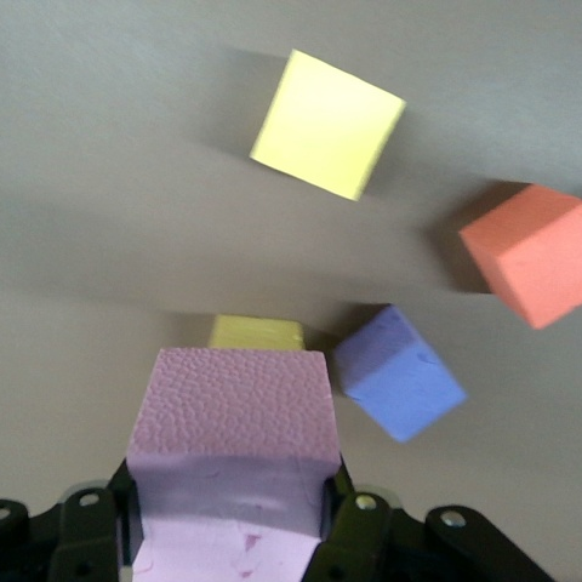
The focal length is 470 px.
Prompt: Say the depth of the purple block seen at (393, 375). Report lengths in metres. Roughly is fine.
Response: About 0.32 metres.

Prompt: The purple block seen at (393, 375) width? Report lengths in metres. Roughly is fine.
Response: About 0.06 metres.

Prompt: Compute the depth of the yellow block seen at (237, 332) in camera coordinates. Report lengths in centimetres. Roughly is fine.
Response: About 34 centimetres.

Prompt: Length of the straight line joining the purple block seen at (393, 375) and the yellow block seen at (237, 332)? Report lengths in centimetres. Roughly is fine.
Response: About 11 centimetres.

